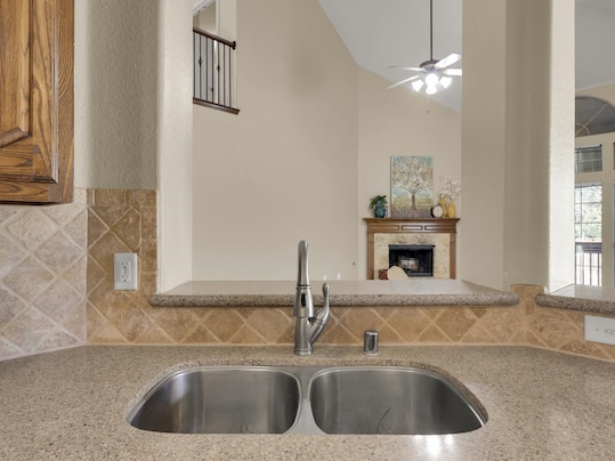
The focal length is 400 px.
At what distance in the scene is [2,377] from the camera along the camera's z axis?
1015 mm

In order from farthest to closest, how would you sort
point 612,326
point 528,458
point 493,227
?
point 493,227 → point 612,326 → point 528,458

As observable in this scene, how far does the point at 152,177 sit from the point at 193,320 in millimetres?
484

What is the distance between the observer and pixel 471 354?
48.4 inches

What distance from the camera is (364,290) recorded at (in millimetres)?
1401

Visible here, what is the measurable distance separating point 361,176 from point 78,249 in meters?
6.16

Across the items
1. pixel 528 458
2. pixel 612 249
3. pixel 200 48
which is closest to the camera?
pixel 528 458

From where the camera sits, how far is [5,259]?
3.74ft

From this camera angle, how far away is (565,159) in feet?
4.37

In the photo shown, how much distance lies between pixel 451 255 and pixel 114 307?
21.5ft

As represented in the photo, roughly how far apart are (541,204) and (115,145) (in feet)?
4.60

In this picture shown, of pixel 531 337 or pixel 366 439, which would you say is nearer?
pixel 366 439

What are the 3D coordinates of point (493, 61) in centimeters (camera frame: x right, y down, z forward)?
(64, -59, 142)

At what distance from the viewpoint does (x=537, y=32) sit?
4.43 feet

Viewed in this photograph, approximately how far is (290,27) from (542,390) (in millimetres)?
5686

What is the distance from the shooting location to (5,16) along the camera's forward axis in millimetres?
827

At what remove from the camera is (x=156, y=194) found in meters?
1.31

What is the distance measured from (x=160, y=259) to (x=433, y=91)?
404 centimetres

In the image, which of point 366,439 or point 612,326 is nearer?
point 366,439

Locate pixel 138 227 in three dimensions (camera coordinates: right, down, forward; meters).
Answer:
(-0.55, -0.01, 1.30)

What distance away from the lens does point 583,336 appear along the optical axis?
123 centimetres

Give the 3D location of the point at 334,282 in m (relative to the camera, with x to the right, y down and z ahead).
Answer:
(0.11, 0.20, 1.59)
